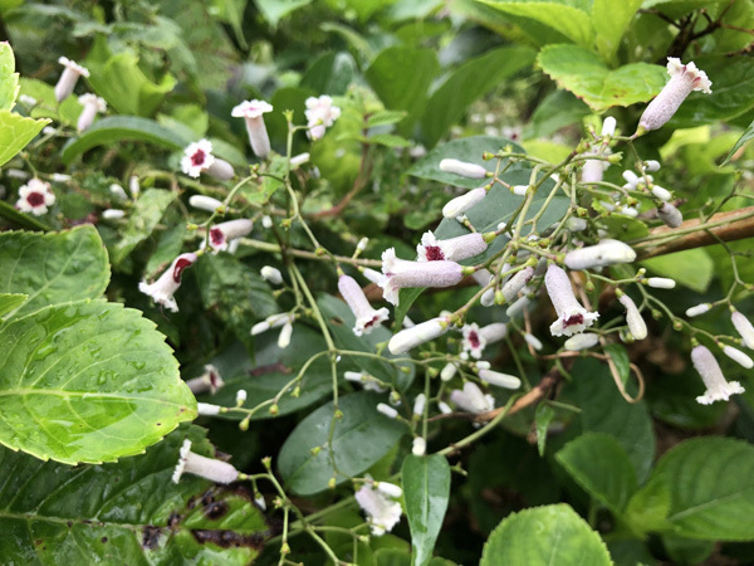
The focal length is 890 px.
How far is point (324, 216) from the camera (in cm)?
16.8
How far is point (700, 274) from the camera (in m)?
0.16
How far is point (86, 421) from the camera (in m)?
0.12
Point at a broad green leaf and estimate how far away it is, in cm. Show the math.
Pixel: (344, 445)
Endpoints: (282, 476), (383, 415)
Apparent size = √((383 − 282)² + (476 − 415)²) = 118 px
Physical size ≈ 2.0 cm
Depth = focal length × physical size ÷ apparent size = 890 × 2.0 ÷ 118 = 15.1 cm
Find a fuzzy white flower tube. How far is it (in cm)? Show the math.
Pixel: (415, 274)
Endpoints: (380, 278), (463, 272)
Apparent size = √((463 − 380)² + (278 − 272)²) = 83 px
Physical size ≈ 1.1 cm
Depth = focal length × physical size ÷ apparent size = 890 × 1.1 ÷ 83 = 11.8 cm
